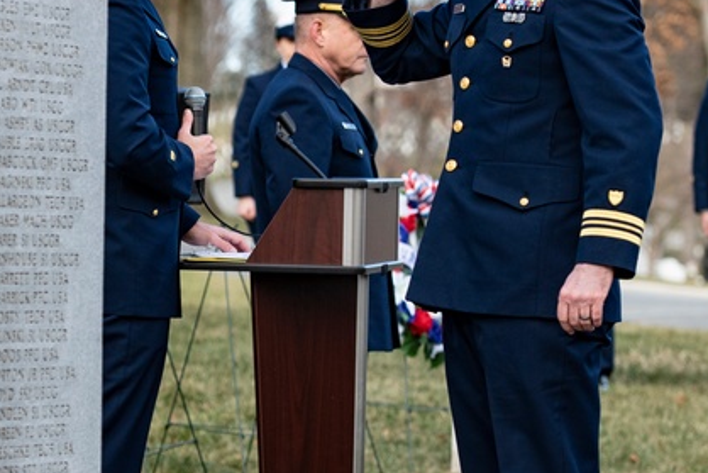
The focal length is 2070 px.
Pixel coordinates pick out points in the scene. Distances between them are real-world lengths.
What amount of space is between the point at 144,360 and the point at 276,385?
0.44 m

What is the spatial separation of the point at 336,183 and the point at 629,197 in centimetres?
130

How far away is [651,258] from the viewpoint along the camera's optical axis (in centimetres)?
5136

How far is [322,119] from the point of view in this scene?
7.20 meters

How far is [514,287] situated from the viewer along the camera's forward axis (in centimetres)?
506

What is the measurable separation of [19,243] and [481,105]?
1276mm

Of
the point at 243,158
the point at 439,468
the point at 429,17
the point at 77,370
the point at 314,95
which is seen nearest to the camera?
the point at 77,370

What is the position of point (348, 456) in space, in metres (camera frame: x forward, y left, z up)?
(6.27, 0.02, -0.67)

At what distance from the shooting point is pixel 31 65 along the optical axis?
4.58 meters

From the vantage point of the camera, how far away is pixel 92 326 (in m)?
4.79

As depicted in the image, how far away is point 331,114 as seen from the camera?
23.7ft

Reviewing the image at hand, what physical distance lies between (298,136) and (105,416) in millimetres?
1518

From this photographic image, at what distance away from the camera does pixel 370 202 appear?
6098mm

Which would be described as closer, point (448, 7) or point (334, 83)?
point (448, 7)

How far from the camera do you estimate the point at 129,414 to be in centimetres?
608

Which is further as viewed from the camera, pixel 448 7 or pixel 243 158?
pixel 243 158

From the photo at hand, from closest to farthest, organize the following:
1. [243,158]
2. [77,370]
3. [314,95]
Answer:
[77,370] < [314,95] < [243,158]

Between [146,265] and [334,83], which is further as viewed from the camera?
[334,83]

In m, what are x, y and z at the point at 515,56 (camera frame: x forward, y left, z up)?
(5.12, -0.40, 0.44)

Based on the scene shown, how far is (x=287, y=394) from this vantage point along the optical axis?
626 centimetres

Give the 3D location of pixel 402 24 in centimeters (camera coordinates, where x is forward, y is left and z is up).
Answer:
(562, -13, 57)

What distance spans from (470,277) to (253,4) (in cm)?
4142

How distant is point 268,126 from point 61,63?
2.59 metres
